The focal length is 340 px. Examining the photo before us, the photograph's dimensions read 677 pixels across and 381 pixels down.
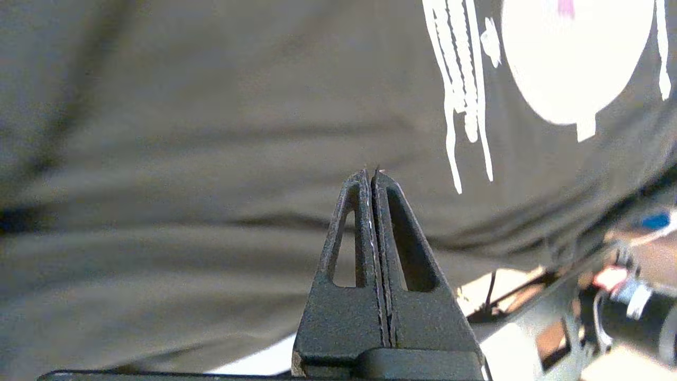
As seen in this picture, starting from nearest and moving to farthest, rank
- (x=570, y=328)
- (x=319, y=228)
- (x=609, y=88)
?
(x=319, y=228) → (x=609, y=88) → (x=570, y=328)

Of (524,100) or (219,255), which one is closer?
(219,255)

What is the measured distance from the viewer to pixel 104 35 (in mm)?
136

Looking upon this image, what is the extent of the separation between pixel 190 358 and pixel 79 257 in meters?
0.08

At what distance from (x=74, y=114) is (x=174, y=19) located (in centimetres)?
5.7

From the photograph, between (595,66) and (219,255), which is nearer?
(219,255)

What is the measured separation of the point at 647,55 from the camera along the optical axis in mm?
287

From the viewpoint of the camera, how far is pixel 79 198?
14.6cm

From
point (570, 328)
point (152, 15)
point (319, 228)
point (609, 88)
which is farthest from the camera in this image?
point (570, 328)

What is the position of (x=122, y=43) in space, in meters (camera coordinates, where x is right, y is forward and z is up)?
(-0.088, 0.139, 0.062)

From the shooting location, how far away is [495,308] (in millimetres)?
422

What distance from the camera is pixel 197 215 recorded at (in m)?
0.17

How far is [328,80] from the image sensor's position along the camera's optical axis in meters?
0.18

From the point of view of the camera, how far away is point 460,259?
0.28 metres

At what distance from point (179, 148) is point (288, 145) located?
5.2cm

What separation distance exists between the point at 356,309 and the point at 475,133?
192 mm

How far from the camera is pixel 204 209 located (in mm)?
169

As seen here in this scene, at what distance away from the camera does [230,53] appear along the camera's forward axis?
15.9 centimetres

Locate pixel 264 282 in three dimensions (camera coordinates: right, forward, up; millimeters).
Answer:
(-41, 190, -48)

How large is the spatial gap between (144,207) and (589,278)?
500 mm

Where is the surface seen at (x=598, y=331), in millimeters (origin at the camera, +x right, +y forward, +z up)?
(324, 423, -170)

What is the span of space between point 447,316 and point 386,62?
6.15 inches

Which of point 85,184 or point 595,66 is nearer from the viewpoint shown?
point 85,184
